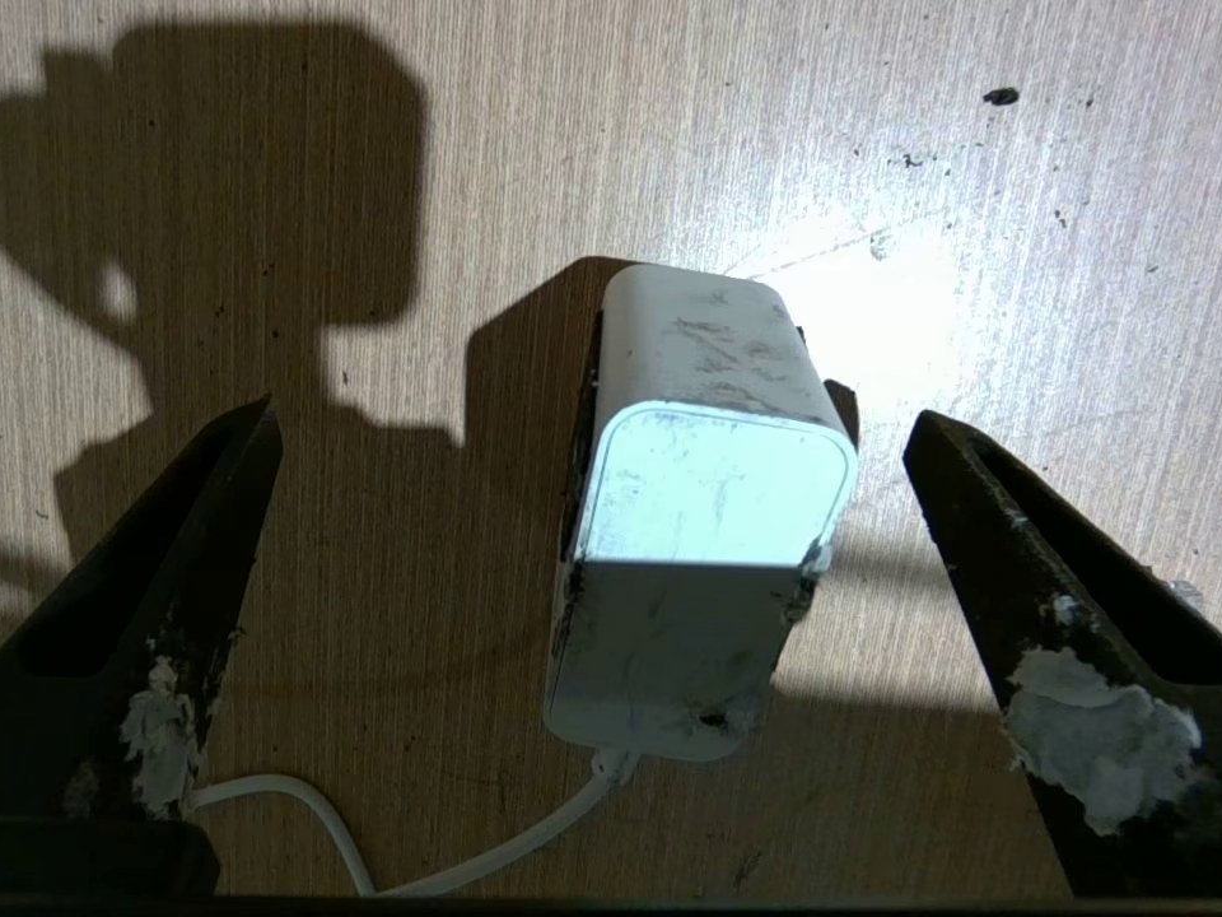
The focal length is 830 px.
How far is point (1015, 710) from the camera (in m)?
0.10
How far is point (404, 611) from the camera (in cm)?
16.9
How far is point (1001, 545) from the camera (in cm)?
10.0
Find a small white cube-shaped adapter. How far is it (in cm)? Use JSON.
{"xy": [713, 447], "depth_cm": 9.8}
